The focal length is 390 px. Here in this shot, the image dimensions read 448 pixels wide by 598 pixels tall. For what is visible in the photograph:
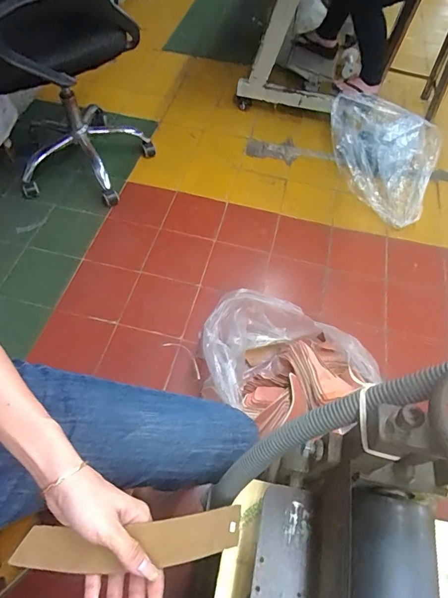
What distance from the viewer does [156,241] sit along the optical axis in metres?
1.317

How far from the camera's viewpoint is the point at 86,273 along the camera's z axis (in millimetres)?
1251

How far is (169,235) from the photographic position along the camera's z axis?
1.334 meters

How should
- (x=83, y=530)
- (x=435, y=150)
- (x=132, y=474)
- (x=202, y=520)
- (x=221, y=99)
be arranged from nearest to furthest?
1. (x=83, y=530)
2. (x=202, y=520)
3. (x=132, y=474)
4. (x=435, y=150)
5. (x=221, y=99)

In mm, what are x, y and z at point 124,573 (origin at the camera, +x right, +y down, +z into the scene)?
(-91, 251, 360)

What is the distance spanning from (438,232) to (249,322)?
2.705 ft

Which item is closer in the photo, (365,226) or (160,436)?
(160,436)

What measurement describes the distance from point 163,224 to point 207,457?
0.998 meters

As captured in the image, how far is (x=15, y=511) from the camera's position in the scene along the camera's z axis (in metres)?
0.427

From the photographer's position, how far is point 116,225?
132.4 cm

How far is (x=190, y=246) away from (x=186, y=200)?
20.8cm

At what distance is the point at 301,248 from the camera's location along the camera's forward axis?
4.395 feet

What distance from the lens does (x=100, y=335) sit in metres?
1.164

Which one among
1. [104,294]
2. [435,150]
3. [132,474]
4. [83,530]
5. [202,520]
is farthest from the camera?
[435,150]

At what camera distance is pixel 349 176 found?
4.817 ft

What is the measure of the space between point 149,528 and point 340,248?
1.105m

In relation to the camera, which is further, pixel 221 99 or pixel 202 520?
pixel 221 99

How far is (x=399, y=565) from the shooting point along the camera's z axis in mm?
318

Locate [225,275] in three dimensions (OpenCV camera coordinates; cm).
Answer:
(0.4, -7.6, 127.4)

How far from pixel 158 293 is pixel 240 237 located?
0.348 meters

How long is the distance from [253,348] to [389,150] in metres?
0.908

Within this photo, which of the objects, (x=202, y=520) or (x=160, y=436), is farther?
(x=160, y=436)

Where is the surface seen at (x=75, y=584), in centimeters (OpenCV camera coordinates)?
(-31.0, 59.6, 82.3)
